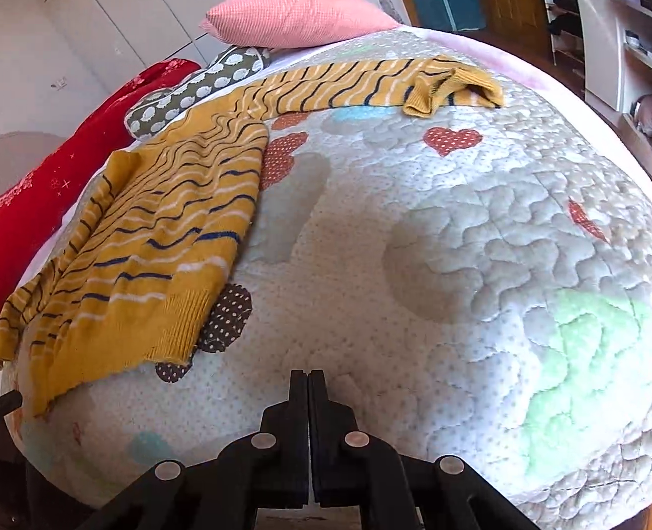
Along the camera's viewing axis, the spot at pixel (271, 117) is 35.5 cm out.
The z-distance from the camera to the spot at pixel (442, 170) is 18.1 cm.
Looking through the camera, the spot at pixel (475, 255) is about 13.8 cm away.
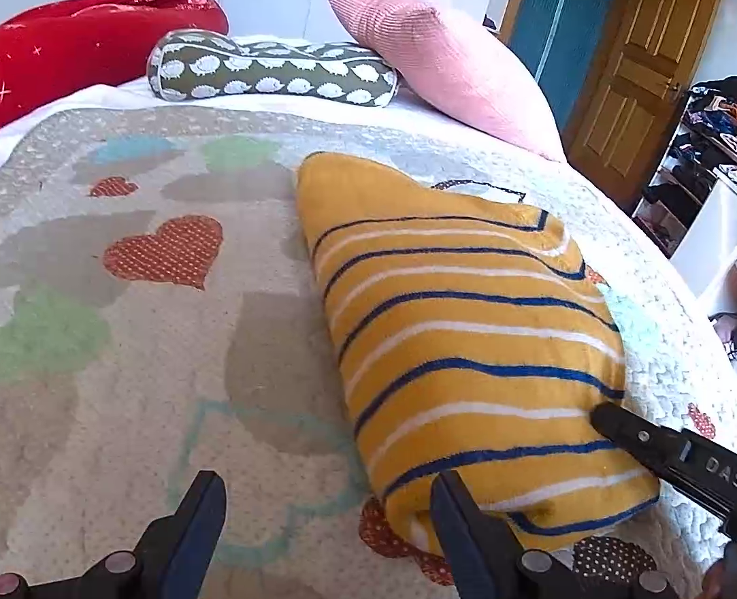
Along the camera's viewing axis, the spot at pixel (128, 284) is 25.0 cm out.
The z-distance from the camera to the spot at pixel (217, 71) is 54.2 cm.
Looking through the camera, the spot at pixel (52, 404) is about 16.9 cm away.
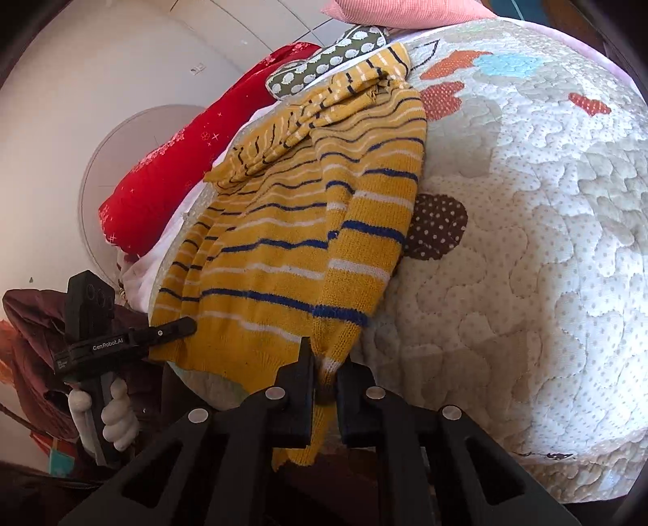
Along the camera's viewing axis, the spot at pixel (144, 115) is 114.6 cm out.
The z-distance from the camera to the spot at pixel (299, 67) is 54.1 cm.
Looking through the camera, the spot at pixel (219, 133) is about 71.2 cm away.
